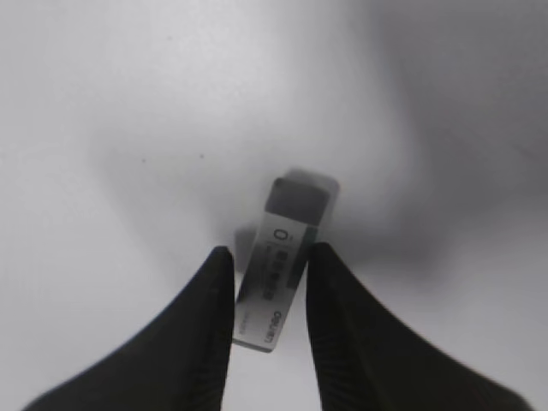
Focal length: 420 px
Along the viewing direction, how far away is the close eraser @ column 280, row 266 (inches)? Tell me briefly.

Approximately 4.5 inches.

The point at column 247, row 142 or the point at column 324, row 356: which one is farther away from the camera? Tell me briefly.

The point at column 247, row 142 is further.

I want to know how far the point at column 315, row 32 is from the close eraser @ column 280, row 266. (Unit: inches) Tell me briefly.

Approximately 2.4 inches.

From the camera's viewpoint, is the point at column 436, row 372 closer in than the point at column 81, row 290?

Yep

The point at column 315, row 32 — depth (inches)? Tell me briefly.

About 4.0 inches.

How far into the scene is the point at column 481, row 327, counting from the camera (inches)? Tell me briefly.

About 5.2 inches from the camera.

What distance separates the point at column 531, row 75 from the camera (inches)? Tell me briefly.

About 4.0 inches.

